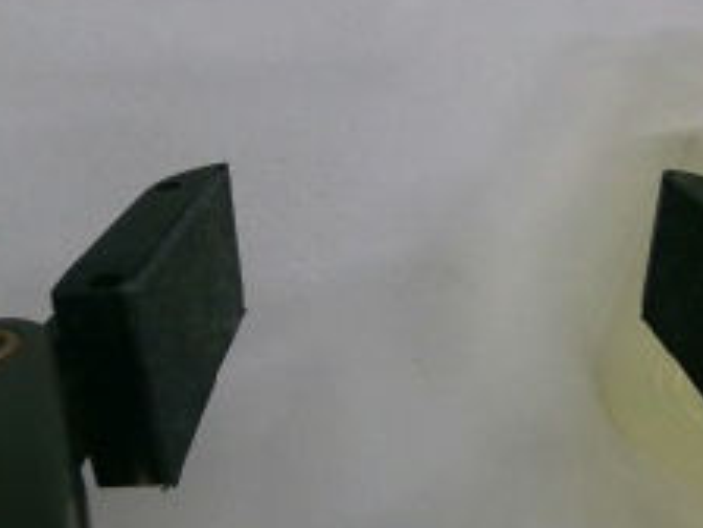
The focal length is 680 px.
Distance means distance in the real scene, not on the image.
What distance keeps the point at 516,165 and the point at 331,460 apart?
99 millimetres

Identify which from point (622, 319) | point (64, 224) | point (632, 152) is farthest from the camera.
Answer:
point (632, 152)

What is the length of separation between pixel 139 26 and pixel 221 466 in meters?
0.112

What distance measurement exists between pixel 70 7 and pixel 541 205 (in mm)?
133

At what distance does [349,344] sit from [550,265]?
6.1cm

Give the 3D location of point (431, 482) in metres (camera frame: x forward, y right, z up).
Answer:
(0.143, 0.017, -0.045)

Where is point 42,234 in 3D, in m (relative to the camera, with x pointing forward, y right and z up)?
(0.145, -0.064, 0.006)

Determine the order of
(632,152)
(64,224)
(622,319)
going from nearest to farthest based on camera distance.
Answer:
(64,224) → (622,319) → (632,152)

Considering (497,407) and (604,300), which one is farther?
(604,300)

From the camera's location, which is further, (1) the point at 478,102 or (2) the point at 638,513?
(1) the point at 478,102

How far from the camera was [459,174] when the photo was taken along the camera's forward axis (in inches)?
7.22

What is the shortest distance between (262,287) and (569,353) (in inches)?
3.03

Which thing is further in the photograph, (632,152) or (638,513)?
(632,152)

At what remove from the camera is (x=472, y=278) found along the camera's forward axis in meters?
0.169

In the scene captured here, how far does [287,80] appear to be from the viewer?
182 mm

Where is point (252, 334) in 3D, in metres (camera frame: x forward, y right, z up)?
(0.148, -0.021, -0.015)

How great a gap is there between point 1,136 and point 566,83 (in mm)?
160

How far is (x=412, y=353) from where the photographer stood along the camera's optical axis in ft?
0.511

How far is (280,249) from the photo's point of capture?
6.26 inches

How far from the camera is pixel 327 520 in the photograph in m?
0.135

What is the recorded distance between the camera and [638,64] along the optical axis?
228mm

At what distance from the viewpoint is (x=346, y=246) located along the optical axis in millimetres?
164

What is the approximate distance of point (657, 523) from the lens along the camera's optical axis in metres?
0.154
